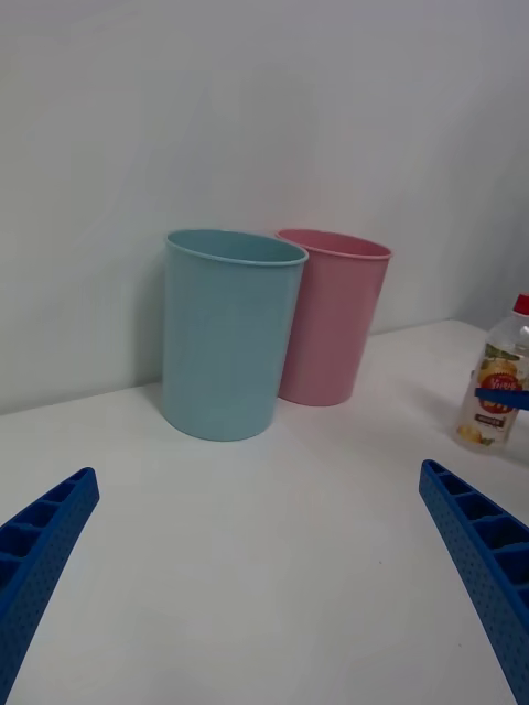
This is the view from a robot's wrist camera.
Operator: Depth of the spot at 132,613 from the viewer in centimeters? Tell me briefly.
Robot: 29.3 centimeters, roughly.
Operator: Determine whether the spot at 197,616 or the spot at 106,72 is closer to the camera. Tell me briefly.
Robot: It looks like the spot at 197,616 is nearer.
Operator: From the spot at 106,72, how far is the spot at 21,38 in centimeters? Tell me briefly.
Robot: Close to 7.6 centimeters.
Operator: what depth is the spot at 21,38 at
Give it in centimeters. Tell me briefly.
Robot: Close to 39.4 centimeters.
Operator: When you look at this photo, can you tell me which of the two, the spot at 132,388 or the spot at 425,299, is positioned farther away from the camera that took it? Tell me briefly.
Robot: The spot at 425,299 lies farther out.
